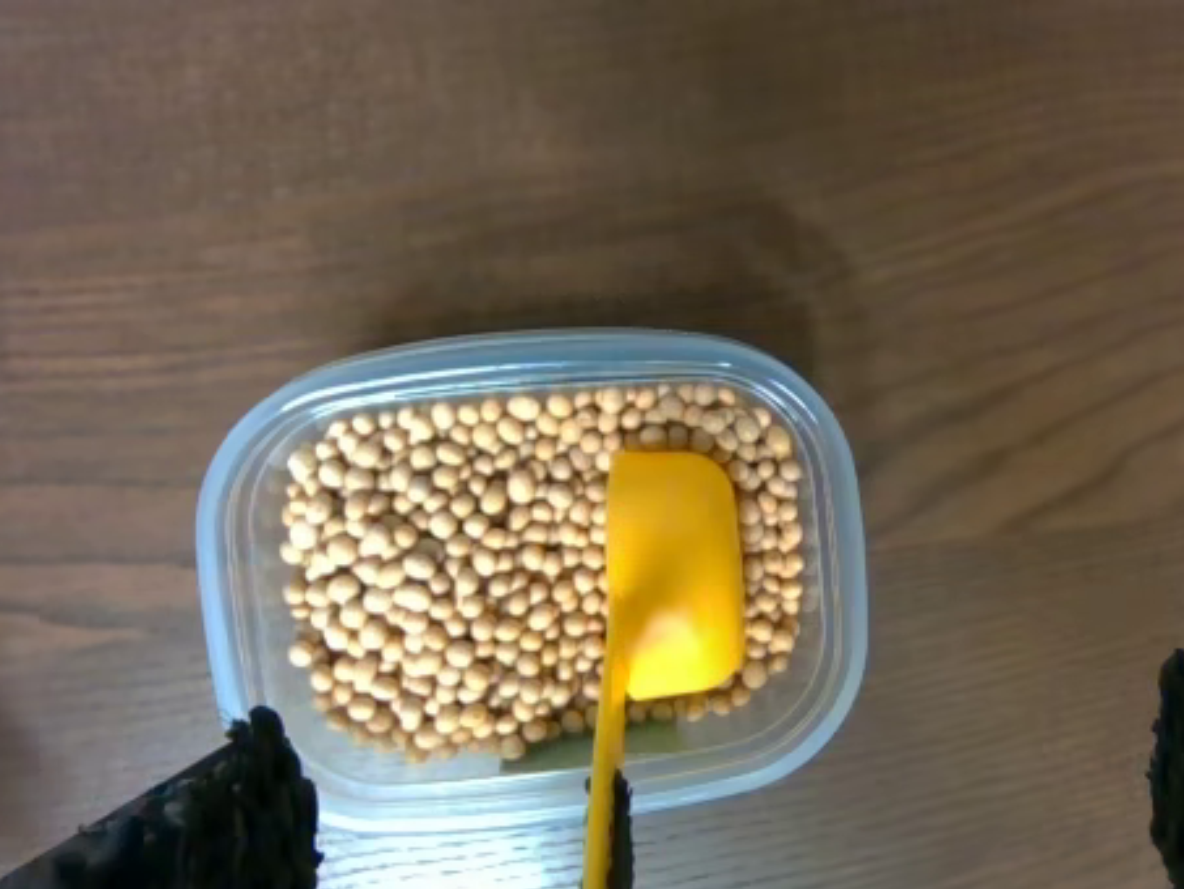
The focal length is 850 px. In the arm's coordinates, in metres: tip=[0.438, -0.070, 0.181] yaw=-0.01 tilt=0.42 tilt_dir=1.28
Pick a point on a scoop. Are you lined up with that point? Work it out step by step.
Scoop: pixel (670, 526)
Spot straight below the gripper: (644, 598)
Gap right in the picture ≈ 0.006 m
Gap up in the picture ≈ 0.018 m
Picture right, in the arm's axes = (cos(yaw), sin(yaw)) = (cos(-0.01), sin(-0.01)) = (1.000, -0.010)
Picture up, in the arm's axes = (-sin(yaw), cos(yaw)) = (0.010, 1.000)
Move = gap right × picture right + gap up × picture up = 0.006 × (1.000, -0.010) + 0.018 × (0.010, 1.000) = (0.006, 0.018) m
New position = tip + move = (0.438, -0.070) + (0.006, 0.018) = (0.444, -0.052) m
Length of the move = √(0.006² + 0.018²) = 0.019 m
Lined up (within 0.02 m)? 0.019 < 0.02, so yes
